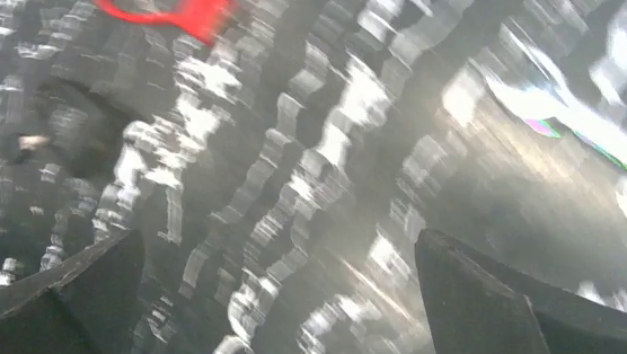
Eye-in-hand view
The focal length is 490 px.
Quick one: depth of the surface at (559,96)?
[A] 0.137 meters [B] 0.259 meters
Answer:
[B]
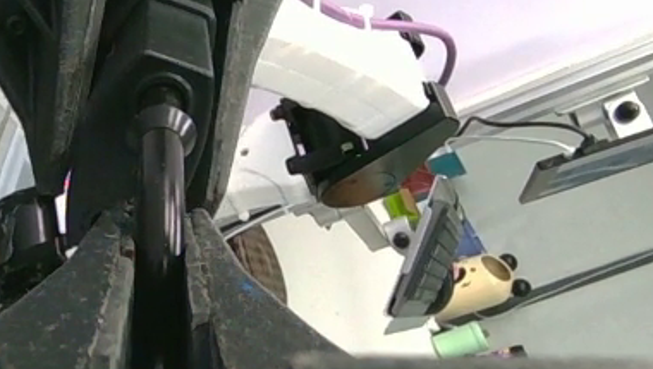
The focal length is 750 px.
Quick one: depth of the surface at (318,150)?
[A] 0.380 meters [B] 0.545 meters [C] 0.265 meters [D] 0.185 meters
Answer:
[B]
